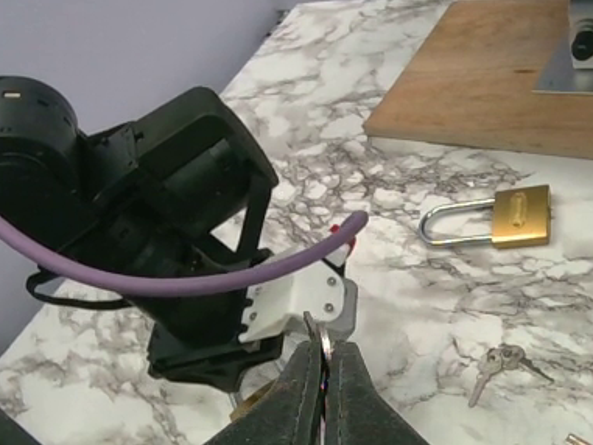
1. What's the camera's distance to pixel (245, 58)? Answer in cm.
Roughly 100.9 centimetres.
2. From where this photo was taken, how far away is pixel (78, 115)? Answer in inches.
The camera is 32.6 inches from pixel (78, 115).
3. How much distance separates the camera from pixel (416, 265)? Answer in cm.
About 52.6 centimetres from the camera.
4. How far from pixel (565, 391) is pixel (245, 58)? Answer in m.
Roughly 0.769 metres in a straight line.
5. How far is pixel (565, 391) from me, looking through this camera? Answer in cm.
The depth is 38.9 centimetres.
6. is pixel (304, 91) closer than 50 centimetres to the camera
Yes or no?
no
